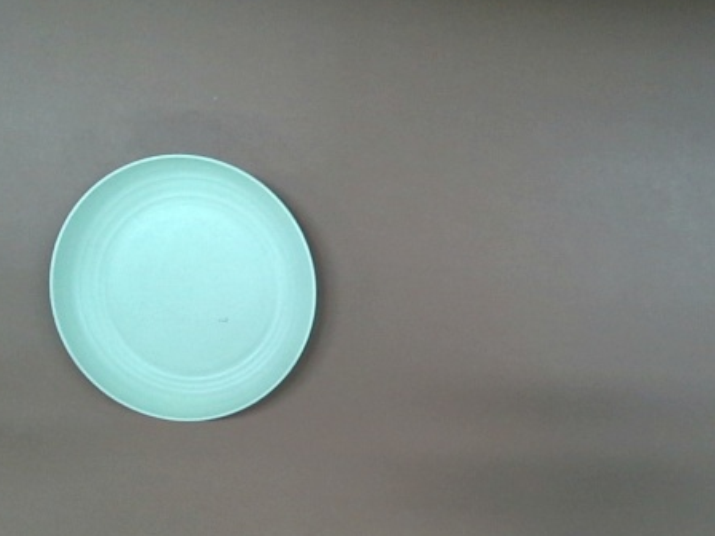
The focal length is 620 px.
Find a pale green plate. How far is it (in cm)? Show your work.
Location: (184, 287)
Edges: (50, 287), (315, 287)
Size in the image = 315 - 50 = 265 px
True size: about 22.6 cm
Depth = focal length * true size / size in the image = 620 * 22.6 / 265 = 52.9 cm
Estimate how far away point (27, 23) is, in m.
0.52
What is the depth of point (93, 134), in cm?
52.9
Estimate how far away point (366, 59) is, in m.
0.52
